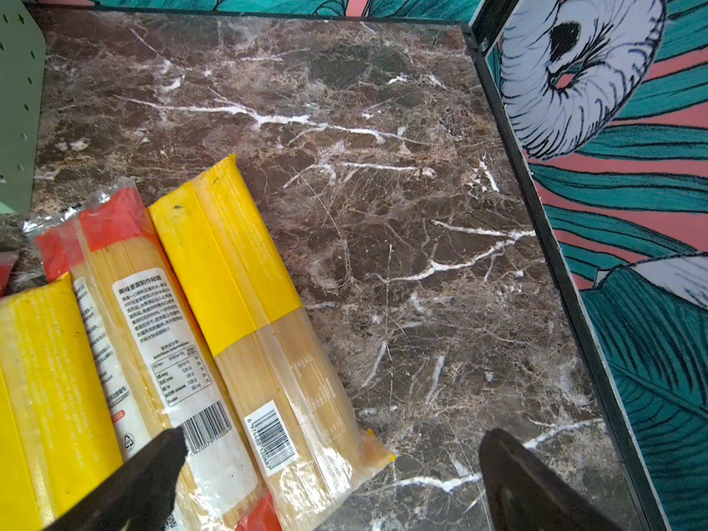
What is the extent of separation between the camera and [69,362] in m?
0.180

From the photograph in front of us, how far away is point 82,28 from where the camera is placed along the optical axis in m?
0.306

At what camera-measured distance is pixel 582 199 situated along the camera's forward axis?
0.371 metres

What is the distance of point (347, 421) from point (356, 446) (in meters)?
0.016

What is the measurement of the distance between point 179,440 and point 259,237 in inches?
6.75

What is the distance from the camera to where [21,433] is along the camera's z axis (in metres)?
0.162

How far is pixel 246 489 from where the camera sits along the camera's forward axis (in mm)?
185

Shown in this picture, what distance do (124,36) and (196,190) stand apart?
0.222 m

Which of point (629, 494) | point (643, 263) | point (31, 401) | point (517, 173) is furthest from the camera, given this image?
point (517, 173)

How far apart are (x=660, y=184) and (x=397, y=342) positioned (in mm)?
281

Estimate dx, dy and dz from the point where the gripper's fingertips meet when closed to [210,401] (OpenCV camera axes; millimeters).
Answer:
(-91, 35, 103)

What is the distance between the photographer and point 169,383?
18.8 cm

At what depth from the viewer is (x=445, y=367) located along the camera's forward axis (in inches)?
10.62

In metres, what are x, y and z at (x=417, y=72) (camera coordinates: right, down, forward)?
(0.077, -0.224, 0.386)

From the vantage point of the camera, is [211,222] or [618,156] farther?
[618,156]

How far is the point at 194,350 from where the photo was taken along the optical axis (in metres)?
0.205

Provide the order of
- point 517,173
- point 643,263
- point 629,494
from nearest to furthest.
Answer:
1. point 629,494
2. point 643,263
3. point 517,173

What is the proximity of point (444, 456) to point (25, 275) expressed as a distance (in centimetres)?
36.8

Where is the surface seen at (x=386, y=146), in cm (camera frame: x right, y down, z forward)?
(3.4, -12.2, 33.7)

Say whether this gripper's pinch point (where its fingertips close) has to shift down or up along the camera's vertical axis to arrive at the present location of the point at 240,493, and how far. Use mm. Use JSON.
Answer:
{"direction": "down", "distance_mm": 84}

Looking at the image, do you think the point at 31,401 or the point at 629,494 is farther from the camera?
the point at 629,494

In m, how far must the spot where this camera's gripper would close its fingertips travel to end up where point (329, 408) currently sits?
0.118

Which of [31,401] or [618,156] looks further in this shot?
[618,156]

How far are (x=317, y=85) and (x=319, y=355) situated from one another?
0.287 m

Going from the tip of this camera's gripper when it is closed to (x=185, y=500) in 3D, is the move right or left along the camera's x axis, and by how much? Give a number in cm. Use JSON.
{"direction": "left", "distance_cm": 9.7}

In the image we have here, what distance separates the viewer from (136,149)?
0.901ft

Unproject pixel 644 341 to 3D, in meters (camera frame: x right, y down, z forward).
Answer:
(0.291, 0.072, 0.322)
